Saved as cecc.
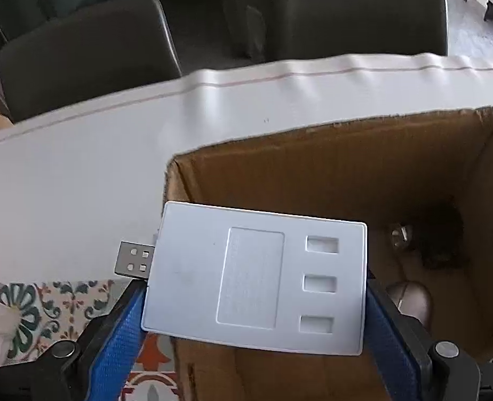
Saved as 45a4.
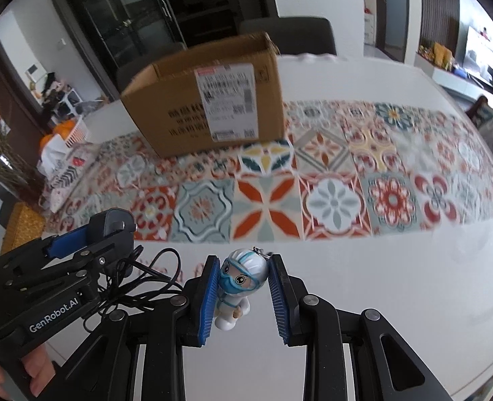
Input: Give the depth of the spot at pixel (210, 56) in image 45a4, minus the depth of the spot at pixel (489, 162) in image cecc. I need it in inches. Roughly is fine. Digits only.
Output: 5
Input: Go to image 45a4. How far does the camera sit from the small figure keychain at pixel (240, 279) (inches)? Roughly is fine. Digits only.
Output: 4
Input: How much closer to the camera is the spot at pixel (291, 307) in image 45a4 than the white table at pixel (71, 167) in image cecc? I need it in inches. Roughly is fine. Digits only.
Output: 13
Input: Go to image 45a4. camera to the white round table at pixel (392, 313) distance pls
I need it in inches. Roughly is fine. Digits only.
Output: 7
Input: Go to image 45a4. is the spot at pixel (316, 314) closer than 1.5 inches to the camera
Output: No
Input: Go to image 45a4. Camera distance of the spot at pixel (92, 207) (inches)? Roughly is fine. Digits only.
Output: 14
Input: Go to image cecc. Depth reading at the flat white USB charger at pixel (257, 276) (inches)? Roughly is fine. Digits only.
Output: 4
